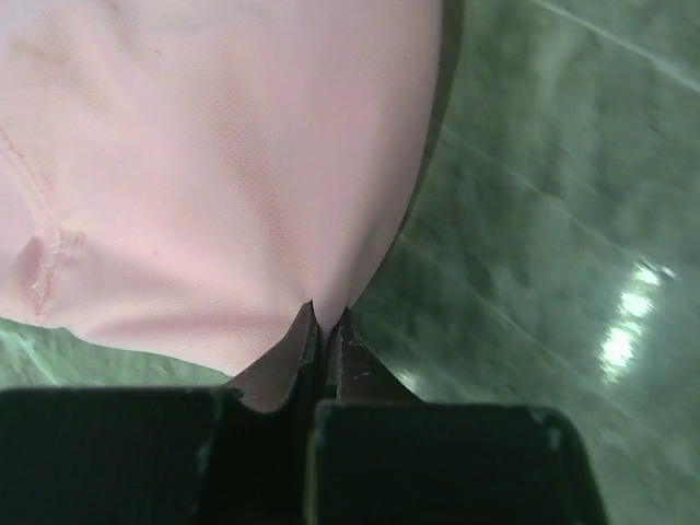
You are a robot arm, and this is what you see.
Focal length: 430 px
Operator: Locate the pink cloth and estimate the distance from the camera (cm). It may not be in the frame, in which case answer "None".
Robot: 219,164, 15.5 cm
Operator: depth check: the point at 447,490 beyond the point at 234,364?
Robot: No.
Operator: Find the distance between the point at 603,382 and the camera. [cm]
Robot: 12.6
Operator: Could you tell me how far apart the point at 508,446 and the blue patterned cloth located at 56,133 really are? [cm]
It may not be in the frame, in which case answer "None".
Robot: None
